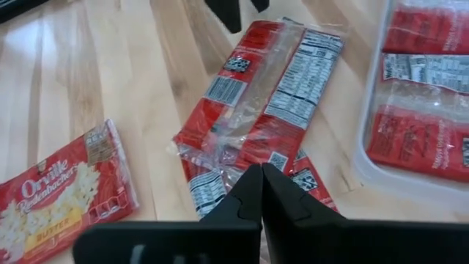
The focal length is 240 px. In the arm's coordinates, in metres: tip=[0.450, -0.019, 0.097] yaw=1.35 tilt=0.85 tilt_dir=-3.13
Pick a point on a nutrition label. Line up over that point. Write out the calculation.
Nutrition label: at (297, 94)
Where the gripper would land: (280, 207)
Error right in the image ≈ 0.023 m
Error up in the image ≈ 0.087 m
Image right, in the arm's axes = (cos(yaw), sin(yaw)) = (cos(1.35), sin(1.35)) = (0.219, 0.976)
Image up, in the arm's axes = (-sin(yaw), cos(yaw)) = (-0.976, 0.219)
Move = error right × image right + error up × image up = 0.023 × (0.219, 0.976) + 0.087 × (-0.976, 0.219) = (-0.080, 0.042) m
Goal = tip + move = (0.450, -0.019) + (-0.080, 0.042) = (0.370, 0.023) m
Distance to move = √((-0.080)² + 0.042²) = 0.090 m
Lined up to begin with (within 0.02 m)? 0.090 ≥ 0.02, so no
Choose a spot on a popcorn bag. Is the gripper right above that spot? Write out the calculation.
Popcorn bag: at (72, 193)
Where the gripper would land: (280, 207)
Error right in the image ≈ -0.193 m
Error up in the image ≈ 0.017 m
Image right, in the arm's axes = (cos(yaw), sin(yaw)) = (cos(1.35), sin(1.35)) = (0.219, 0.976)
Image up, in the arm's axes = (-sin(yaw), cos(yaw)) = (-0.976, 0.219)
Move = error right × image right + error up × image up = -0.193 × (0.219, 0.976) + 0.017 × (-0.976, 0.219) = (-0.059, -0.185) m
Goal = tip + move = (0.450, -0.019) + (-0.059, -0.185) = (0.391, -0.204) m
Distance to move = √((-0.059)² + (-0.185)²) = 0.194 m
Lined up (within 0.02 m)? 0.194 ≥ 0.02, so no
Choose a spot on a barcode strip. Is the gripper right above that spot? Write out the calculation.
Barcode strip: at (227, 88)
Where the gripper would land: (280, 207)
Error right in the image ≈ -0.036 m
Error up in the image ≈ 0.103 m
Image right, in the arm's axes = (cos(yaw), sin(yaw)) = (cos(1.35), sin(1.35)) = (0.219, 0.976)
Image up, in the arm's axes = (-sin(yaw), cos(yaw)) = (-0.976, 0.219)
Move = error right × image right + error up × image up = -0.036 × (0.219, 0.976) + 0.103 × (-0.976, 0.219) = (-0.108, -0.013) m
Goal = tip + move = (0.450, -0.019) + (-0.108, -0.013) = (0.342, -0.032) m
Distance to move = √((-0.108)² + (-0.013)²) = 0.109 m
Lined up (within 0.02 m)? 0.109 ≥ 0.02, so no
